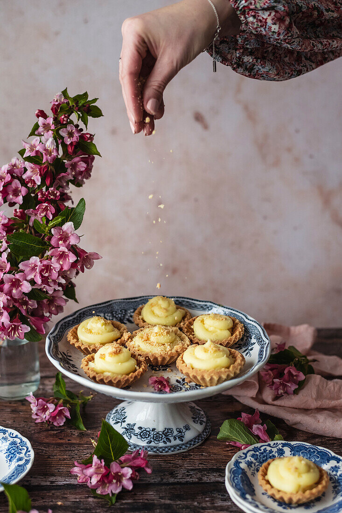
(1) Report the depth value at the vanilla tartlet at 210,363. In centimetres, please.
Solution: Approximately 85.7 cm.
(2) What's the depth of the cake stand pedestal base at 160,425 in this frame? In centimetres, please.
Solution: 91.6 cm, roughly.
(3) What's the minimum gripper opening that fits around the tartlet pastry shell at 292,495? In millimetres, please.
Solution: Around 69 mm, I'd say.
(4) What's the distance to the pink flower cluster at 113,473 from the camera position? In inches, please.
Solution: Close to 32.2 in.
